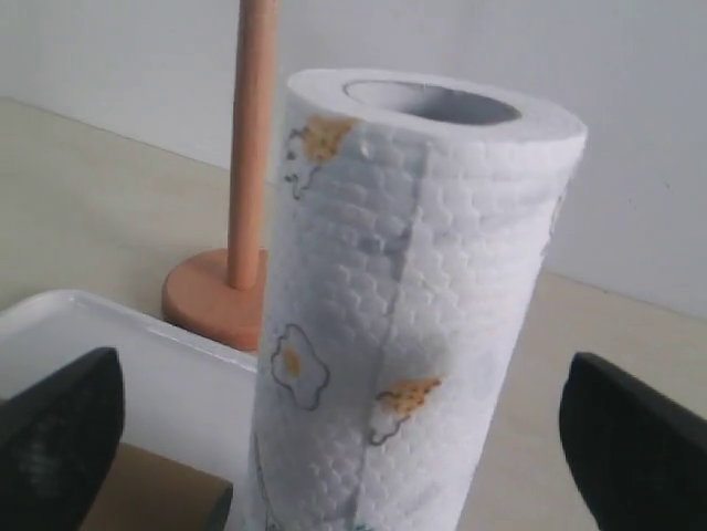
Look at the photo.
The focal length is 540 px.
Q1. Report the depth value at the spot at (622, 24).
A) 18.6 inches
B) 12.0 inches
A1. A) 18.6 inches

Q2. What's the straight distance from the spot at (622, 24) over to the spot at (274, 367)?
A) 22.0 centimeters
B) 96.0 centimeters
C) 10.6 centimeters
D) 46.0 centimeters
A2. D) 46.0 centimeters

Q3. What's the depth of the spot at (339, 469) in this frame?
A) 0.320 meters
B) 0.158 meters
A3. B) 0.158 meters

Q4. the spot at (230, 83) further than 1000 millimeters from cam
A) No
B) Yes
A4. A) No

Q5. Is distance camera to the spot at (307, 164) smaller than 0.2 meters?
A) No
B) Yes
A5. B) Yes

